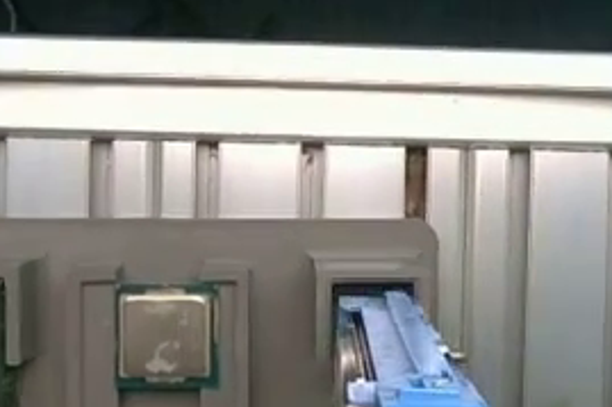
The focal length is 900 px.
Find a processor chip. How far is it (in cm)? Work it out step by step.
Position in the image: (164, 324)
Opposite edges: (167, 287), (167, 385)
Span in the image = 385 − 287 = 98 px
Physical span ≈ 3.5 cm
Distance = focal length × physical span / span in the image = 900 × 3.5 / 98 = 32.1 cm
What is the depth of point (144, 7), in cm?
115.3
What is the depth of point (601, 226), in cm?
35.1
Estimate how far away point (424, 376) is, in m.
0.17
